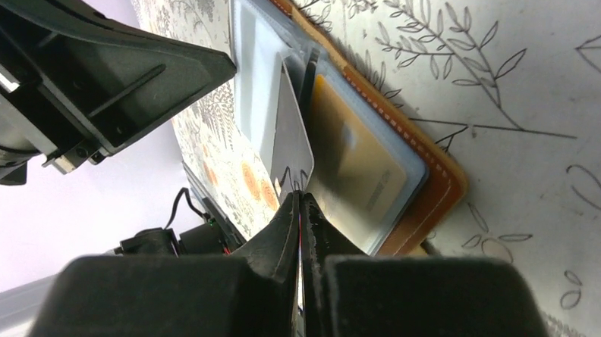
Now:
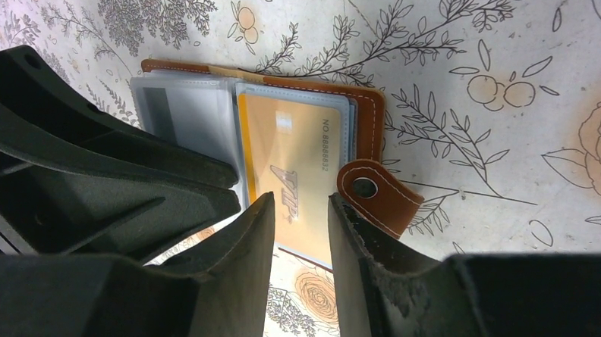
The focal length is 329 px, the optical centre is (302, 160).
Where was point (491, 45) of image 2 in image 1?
out of view
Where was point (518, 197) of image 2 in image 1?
[546, 127]
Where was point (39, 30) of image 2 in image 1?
[169, 16]
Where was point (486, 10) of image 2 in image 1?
out of view
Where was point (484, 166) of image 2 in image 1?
[495, 83]
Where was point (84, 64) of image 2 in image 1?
[190, 39]
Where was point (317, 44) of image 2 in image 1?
out of view
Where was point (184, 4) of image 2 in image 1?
out of view
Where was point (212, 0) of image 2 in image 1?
out of view
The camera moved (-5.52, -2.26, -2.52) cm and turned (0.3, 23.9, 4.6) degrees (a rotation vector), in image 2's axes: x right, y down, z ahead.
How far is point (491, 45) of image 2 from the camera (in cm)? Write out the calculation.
In image 1: out of view, so can't triangulate
Depth ≈ 10.0 cm
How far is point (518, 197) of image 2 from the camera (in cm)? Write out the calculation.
In image 1: (546, 127)
Lens distortion: small
Without the rotation = (546, 127) rotated by (-0.3, -23.9, -4.6) degrees = (373, 123)
Shift in x = 373 - 518 = -145 px
Pixels from centre = 373 - 302 = 71 px
Depth = (focal length · move right - pixels from centre · move ahead) / shift = (329 · (-5.52) - 71 · (-2.52)) / (-145) = (-1816.08 - (-178.92)) / (-145) = -1637.16 / (-145) = 11.3 cm
